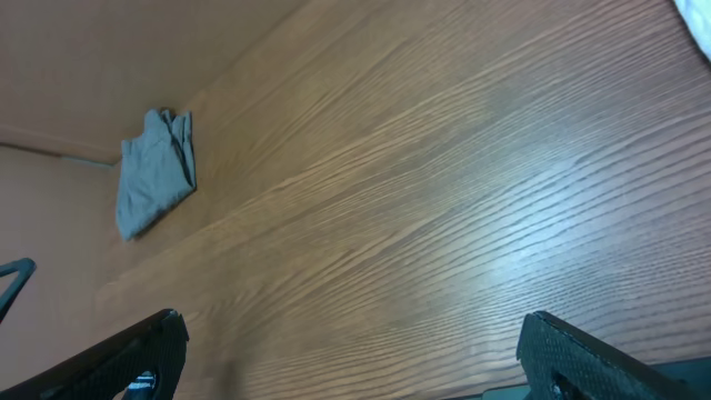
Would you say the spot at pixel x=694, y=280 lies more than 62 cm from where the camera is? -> no
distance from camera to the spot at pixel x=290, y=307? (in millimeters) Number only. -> 561
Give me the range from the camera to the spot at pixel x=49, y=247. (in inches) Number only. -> 36.9
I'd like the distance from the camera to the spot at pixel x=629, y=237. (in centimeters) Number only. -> 34.0
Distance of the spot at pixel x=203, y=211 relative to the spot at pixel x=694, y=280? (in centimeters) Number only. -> 75.9
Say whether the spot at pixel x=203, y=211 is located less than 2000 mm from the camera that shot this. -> yes
